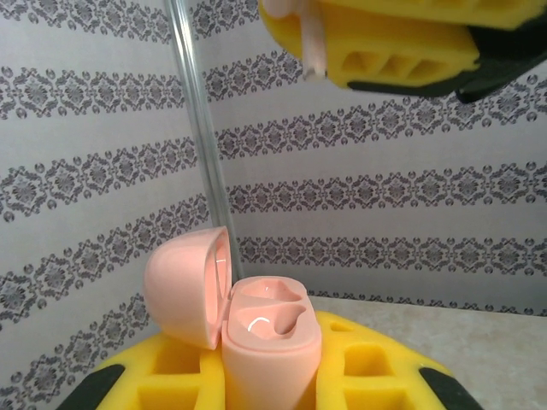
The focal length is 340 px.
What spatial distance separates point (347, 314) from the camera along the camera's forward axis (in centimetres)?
62.9

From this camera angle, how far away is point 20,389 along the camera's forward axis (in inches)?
17.99

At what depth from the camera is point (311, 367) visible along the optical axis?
2.47 inches

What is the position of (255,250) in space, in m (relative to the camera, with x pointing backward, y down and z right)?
(-0.841, 0.107, -0.029)

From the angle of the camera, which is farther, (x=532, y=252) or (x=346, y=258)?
(x=346, y=258)

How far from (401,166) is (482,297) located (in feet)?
0.959

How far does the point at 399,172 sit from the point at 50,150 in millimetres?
592

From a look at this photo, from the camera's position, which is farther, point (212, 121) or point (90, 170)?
point (212, 121)

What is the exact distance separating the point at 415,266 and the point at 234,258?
42.6 cm

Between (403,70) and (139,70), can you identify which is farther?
(139,70)

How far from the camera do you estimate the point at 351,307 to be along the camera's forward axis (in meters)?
0.649

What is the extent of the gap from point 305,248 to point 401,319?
0.259m

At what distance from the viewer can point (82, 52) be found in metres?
0.556

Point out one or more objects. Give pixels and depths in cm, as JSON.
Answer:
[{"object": "pale pink charging case", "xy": [269, 328], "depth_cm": 7.0}]

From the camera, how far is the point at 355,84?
0.111 m

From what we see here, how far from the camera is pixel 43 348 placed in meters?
0.484

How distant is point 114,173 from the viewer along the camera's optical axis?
60.3 cm

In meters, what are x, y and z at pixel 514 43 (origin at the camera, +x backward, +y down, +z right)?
(-0.102, -0.051, 0.076)
